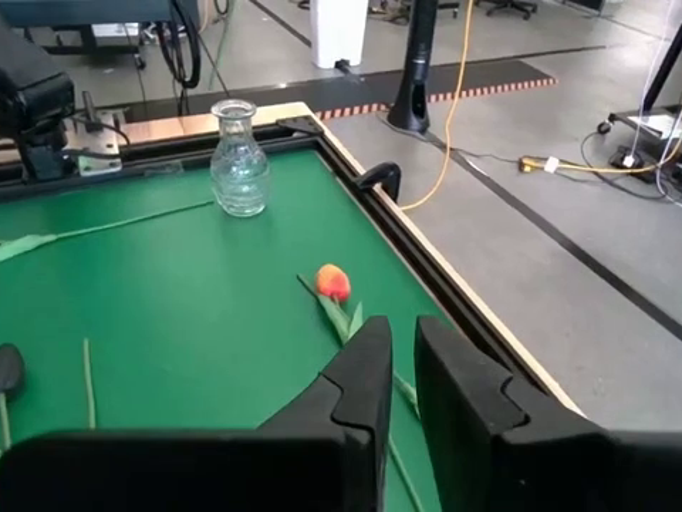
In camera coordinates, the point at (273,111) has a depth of 31.8 inches.
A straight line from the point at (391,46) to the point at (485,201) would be 93.1 inches long.
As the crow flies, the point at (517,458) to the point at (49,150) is 26.4 inches.
